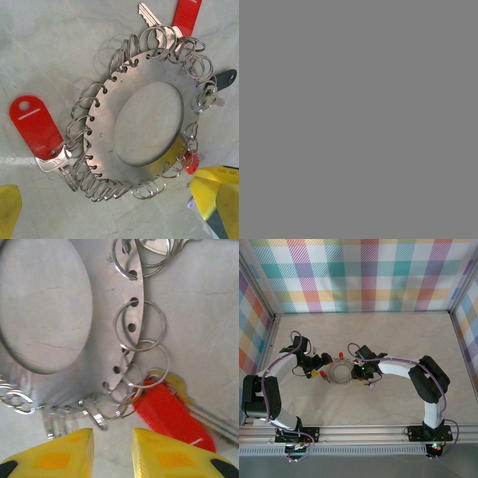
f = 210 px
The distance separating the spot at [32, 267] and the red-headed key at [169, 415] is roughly 11.3 cm.
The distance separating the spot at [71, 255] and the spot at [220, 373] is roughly 9.3 cm.
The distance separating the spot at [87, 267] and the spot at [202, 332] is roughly 6.4 cm.
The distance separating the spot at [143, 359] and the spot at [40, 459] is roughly 6.1 cm.
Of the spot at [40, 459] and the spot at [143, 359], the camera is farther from the spot at [143, 359].
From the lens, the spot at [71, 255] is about 10.7 cm away.
